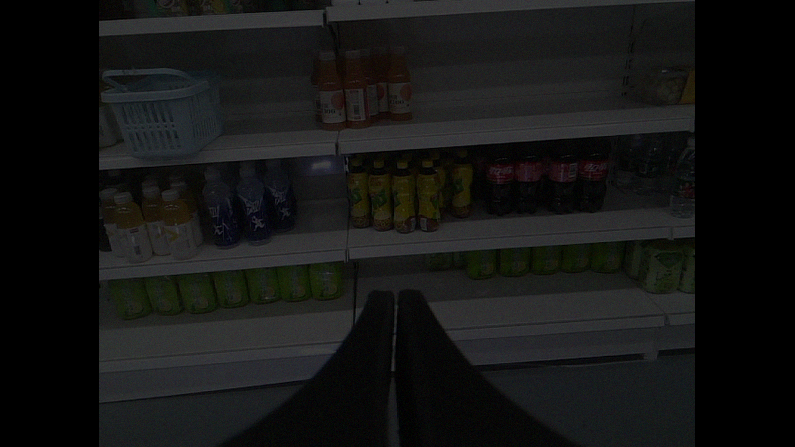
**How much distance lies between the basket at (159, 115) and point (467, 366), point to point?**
109.1 centimetres

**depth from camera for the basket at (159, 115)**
101.2 centimetres

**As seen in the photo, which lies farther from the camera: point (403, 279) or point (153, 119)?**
Point (403, 279)

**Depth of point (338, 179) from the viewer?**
154.3 centimetres

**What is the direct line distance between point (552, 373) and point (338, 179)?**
88.8 centimetres

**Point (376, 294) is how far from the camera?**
11.1 centimetres

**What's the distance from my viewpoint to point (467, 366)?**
8.3 centimetres

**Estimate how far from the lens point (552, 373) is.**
134.7 centimetres

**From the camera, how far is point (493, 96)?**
144.5 centimetres

